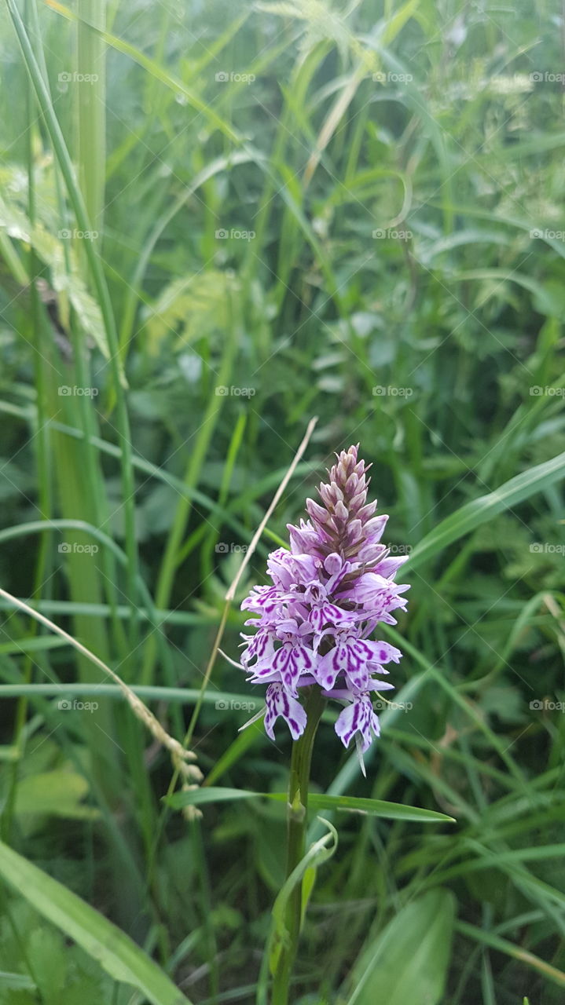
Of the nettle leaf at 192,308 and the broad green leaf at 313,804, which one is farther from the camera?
the nettle leaf
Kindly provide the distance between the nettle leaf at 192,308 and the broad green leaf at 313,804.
8.5 inches
